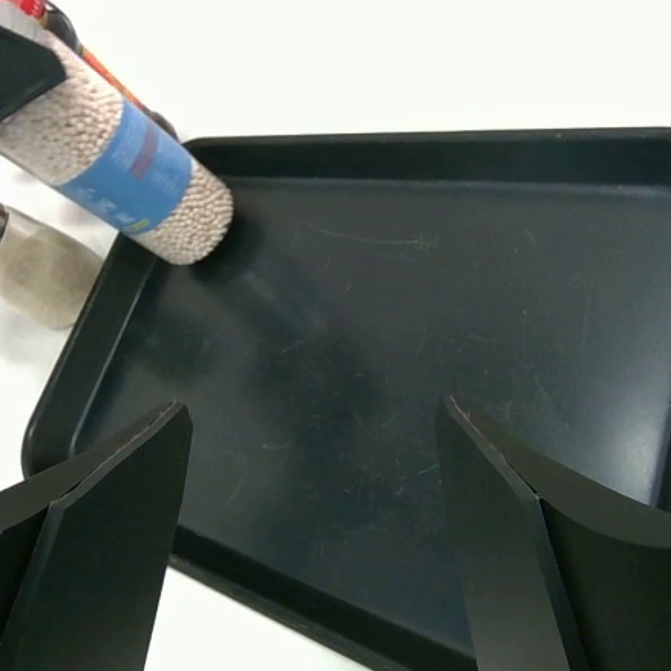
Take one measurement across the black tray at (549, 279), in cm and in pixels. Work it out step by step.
Real size ≈ 24.2 cm
Edges: (288, 623), (530, 132)
Apparent size = √((530 - 288)² + (623 - 132)²) = 547 px
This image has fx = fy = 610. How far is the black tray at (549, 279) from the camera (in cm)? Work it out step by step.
Depth = focal length · real size / apparent size = 610 · 24.2 / 547 = 27.0 cm
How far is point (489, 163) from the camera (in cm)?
29.8
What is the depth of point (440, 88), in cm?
34.7
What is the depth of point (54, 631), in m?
0.076
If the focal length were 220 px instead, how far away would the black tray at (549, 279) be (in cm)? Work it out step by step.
Depth = focal length · real size / apparent size = 220 · 24.2 / 547 = 9.7 cm
